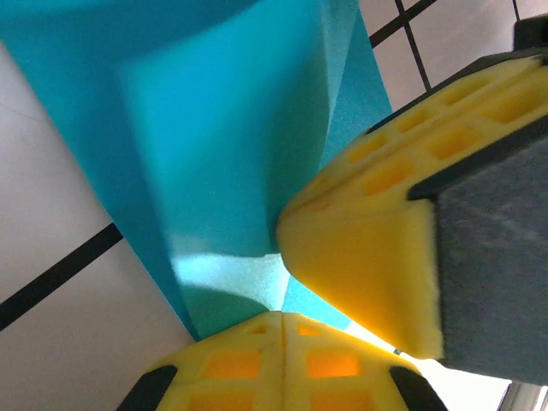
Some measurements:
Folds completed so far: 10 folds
1. What's the distance from my viewpoint to pixel (58, 139)?
65mm
2. In this picture, how far from the camera is the paper near (223, 171)?
76mm
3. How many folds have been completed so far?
So far, 10 folds have been completed.
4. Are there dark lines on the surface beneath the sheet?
Yes, there are
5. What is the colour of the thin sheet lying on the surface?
Blue
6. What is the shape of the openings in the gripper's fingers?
Roughly rectangular
7. Compare pixel (73, 365) with pixel (330, 151): which one is closer to the camera?
pixel (73, 365)
